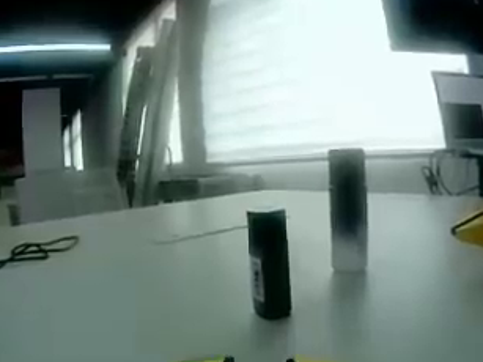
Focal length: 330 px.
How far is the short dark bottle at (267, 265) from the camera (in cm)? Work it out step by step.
True size ≈ 2.7 cm
Edges: (251, 266), (288, 264)
Size in the image = √((288 - 251)² + (266 - 264)²) = 37 px
Depth = focal length × true size / size in the image = 330 × 2.7 / 37 = 24.1 cm
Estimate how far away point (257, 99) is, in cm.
190.5
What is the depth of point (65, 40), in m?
3.076
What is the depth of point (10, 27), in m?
2.326
